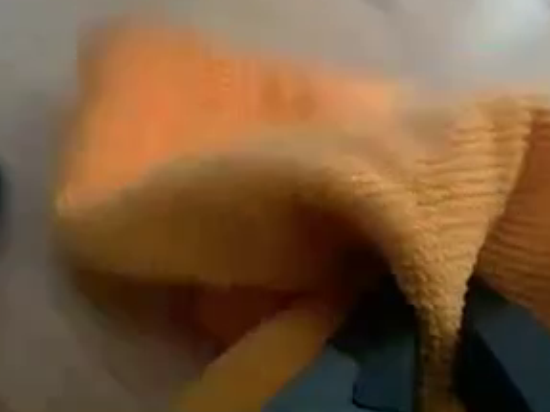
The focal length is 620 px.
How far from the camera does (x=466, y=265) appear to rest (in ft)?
0.284

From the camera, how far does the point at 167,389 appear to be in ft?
0.457

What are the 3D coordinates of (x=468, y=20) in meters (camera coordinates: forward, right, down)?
(0.289, 0.094, -0.091)

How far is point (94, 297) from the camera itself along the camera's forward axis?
14.6cm

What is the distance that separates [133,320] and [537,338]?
97 mm

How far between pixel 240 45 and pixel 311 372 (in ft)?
0.539

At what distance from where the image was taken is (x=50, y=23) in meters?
0.190

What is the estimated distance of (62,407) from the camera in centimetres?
13.2

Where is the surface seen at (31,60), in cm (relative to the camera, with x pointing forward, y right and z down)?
(18.0, -6.5, -4.0)

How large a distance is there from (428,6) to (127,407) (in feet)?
0.733

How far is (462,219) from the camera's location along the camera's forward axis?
0.090 m

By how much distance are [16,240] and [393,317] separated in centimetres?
9.9

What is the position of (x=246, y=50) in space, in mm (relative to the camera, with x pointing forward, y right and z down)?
(215, -9, -53)

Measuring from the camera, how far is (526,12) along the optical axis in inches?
12.60

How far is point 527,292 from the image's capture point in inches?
3.60

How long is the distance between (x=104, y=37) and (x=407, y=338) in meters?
0.152

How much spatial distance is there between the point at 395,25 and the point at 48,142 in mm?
156

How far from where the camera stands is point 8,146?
162 mm
